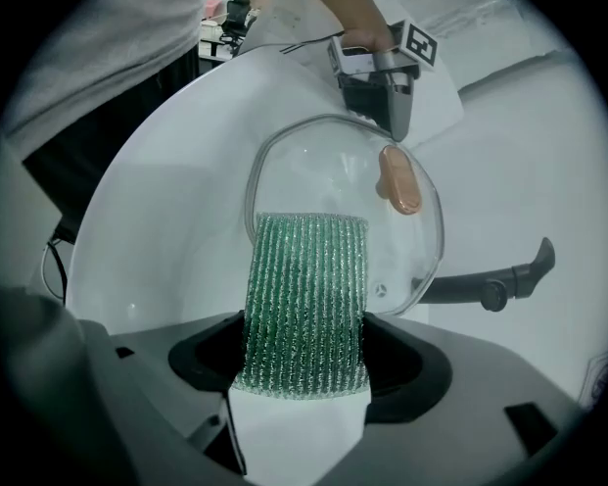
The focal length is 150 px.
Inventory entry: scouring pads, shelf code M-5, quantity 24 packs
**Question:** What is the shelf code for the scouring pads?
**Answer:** Shelf code M-5

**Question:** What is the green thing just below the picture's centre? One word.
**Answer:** Sponge

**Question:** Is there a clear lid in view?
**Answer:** Yes, there is a clear lid with a brown handle.

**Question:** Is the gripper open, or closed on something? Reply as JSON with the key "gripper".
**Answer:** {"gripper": "closed on something"}

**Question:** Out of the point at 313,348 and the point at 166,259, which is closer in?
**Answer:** point at 313,348

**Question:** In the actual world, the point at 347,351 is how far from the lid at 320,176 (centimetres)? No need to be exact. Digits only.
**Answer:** 22

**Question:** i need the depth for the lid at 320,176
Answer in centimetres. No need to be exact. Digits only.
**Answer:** 22

